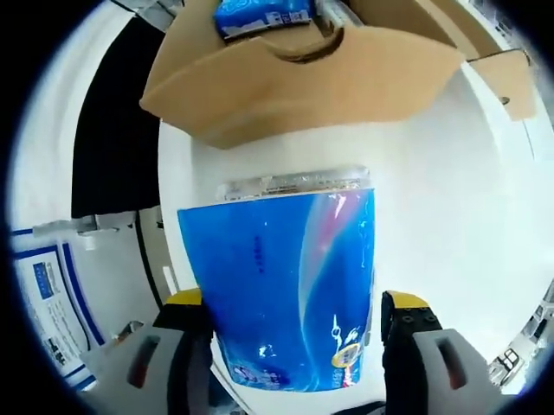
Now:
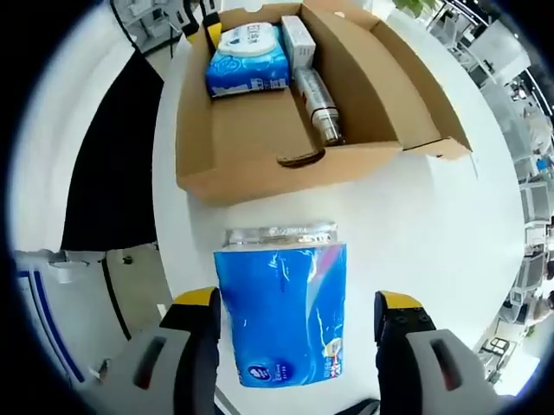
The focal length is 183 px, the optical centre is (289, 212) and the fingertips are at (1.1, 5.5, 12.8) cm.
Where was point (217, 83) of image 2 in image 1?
[228, 22]
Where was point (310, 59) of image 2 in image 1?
out of view
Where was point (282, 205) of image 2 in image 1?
[304, 146]
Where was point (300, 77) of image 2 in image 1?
[325, 7]
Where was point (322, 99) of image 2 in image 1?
[351, 23]
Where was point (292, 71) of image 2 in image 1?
[315, 4]
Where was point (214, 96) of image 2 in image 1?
[227, 37]
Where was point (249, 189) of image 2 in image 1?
[244, 108]
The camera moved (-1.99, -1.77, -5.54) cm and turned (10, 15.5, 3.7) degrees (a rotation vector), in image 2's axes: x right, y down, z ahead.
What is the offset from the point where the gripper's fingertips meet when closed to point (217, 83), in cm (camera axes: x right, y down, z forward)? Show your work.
In image 1: (228, 22)
Lens distortion: too large to triangulate
Depth ≈ 16.3 cm
Right of the camera ≈ -8.4 cm
Down from the camera ≈ -15.2 cm
Offset = (right, down, depth) - fingertips = (-8.4, -15.2, 16.3) - (1.1, 5.5, 12.8) = (-9.5, -20.7, 3.5) cm
Would the fingertips close on that exact spot? no
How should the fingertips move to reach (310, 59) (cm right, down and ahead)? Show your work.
In image 1: out of view, so can't triangulate
Depth ≈ 16.9 cm
Right of the camera ≈ 2.7 cm
Down from the camera ≈ -19.4 cm
Offset = (right, down, depth) - fingertips = (2.7, -19.4, 16.9) - (1.1, 5.5, 12.8) = (1.6, -24.9, 4.1) cm
Would the fingertips close on that exact spot? no
